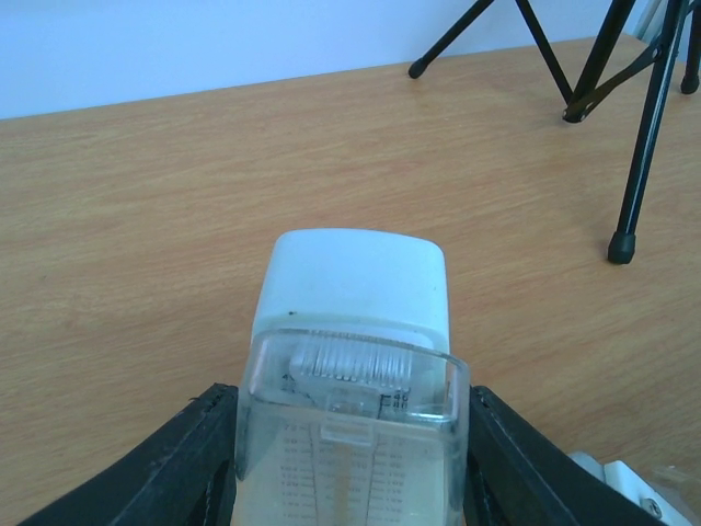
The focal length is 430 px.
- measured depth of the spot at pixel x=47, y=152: 18 inches
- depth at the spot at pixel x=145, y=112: 20 inches
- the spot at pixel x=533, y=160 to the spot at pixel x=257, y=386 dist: 17 inches
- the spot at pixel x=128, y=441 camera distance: 10 inches
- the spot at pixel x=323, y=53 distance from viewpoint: 22 inches
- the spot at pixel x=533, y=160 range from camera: 18 inches
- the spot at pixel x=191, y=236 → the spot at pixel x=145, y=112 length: 9 inches
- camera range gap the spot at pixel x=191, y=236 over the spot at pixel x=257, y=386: 11 inches
